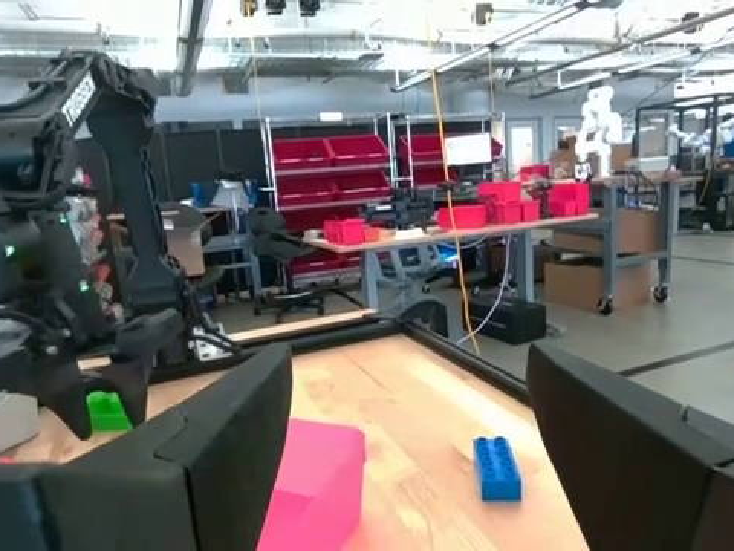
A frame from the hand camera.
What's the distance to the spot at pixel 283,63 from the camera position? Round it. 485 centimeters
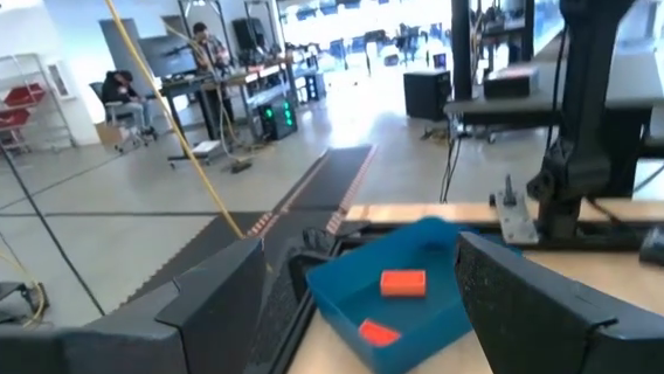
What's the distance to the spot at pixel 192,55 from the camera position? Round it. 438 centimeters
